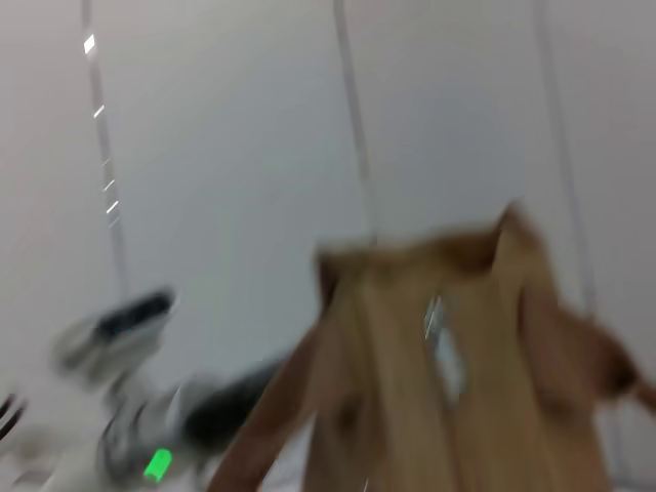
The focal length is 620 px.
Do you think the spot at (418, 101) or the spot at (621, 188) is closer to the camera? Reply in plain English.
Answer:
Out of the spot at (418, 101) and the spot at (621, 188), closest to the camera is the spot at (621, 188).
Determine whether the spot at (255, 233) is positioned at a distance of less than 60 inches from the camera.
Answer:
Yes.
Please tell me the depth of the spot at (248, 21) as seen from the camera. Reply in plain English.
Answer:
From where the picture was taken, the spot at (248, 21) is about 37.7 inches away.
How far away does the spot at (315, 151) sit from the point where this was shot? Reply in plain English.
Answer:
Along the camera's viewing axis, the spot at (315, 151) is 38.9 inches out.
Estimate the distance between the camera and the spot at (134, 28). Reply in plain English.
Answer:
In camera coordinates, the spot at (134, 28) has a depth of 34.2 inches.
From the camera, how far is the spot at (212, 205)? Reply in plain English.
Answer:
Measured from the camera, the spot at (212, 205) is 35.2 inches away.
